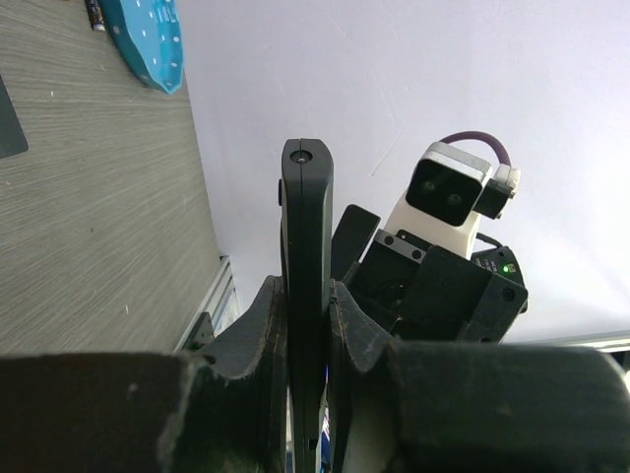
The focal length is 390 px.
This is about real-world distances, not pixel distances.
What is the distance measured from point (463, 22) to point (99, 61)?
0.583 meters

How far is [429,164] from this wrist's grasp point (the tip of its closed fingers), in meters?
0.125

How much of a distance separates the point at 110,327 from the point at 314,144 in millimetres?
310

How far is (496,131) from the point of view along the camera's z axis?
2.358 feet

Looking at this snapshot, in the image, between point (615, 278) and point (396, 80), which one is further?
point (615, 278)

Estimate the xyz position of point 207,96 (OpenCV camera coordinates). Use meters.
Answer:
(-0.190, -0.249, 0.672)

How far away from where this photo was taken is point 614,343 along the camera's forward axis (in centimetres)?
85.8

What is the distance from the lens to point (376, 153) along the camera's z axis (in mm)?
723

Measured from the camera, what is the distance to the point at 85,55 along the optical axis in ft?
1.112

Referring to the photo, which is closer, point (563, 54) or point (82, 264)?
point (82, 264)

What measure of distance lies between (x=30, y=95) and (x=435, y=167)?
279mm

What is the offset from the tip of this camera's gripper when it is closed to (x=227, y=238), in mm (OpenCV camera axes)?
(-170, -18, 609)

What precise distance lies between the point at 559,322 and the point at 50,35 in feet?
3.280

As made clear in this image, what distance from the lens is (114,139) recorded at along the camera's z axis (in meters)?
0.376

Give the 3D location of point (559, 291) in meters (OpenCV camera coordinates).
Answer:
(0.529, 0.114, 0.831)

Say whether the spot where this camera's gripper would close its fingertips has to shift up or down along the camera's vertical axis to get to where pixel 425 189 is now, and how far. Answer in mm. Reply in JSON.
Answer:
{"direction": "up", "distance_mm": 49}

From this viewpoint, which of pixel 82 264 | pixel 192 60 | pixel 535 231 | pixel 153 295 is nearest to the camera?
pixel 82 264

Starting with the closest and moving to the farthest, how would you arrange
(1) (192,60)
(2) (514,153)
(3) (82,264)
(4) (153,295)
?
(3) (82,264) < (4) (153,295) < (1) (192,60) < (2) (514,153)

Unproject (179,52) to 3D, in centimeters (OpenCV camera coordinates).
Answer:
(-19.3, -26.3, 54.2)

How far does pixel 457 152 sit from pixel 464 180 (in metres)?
0.021

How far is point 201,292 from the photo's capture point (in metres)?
0.597

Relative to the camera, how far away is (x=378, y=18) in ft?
2.135

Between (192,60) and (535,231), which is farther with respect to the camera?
(535,231)

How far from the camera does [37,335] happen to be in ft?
0.821

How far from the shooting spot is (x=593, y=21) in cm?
66.4

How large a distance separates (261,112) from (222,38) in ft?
0.438

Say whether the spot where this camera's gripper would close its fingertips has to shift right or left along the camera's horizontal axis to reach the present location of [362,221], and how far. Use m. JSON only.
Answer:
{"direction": "right", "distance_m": 0.032}
